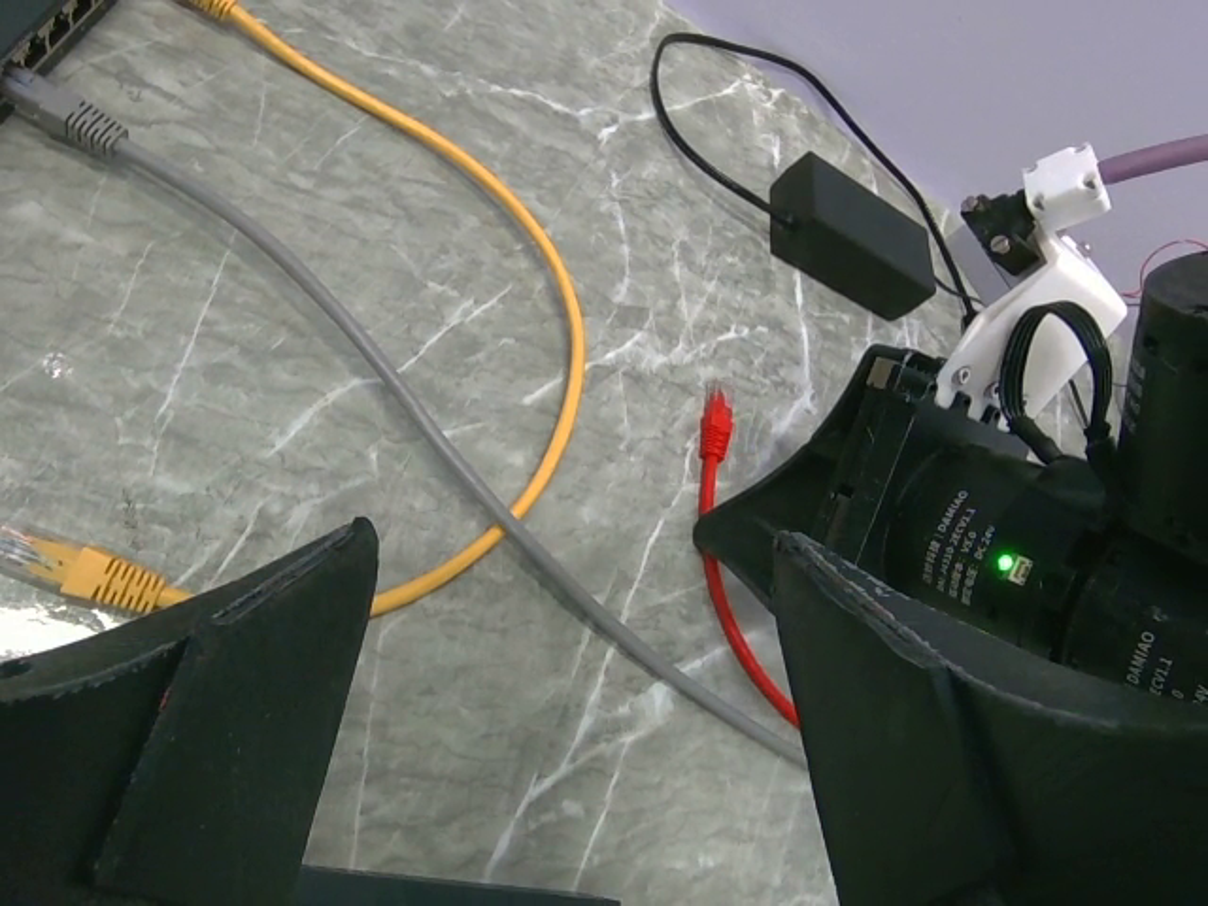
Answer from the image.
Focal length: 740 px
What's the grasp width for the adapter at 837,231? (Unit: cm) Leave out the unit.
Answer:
6
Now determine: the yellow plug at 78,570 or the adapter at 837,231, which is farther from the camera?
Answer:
adapter
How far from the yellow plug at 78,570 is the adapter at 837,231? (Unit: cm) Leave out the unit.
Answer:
39
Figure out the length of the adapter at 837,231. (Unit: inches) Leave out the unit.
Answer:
5
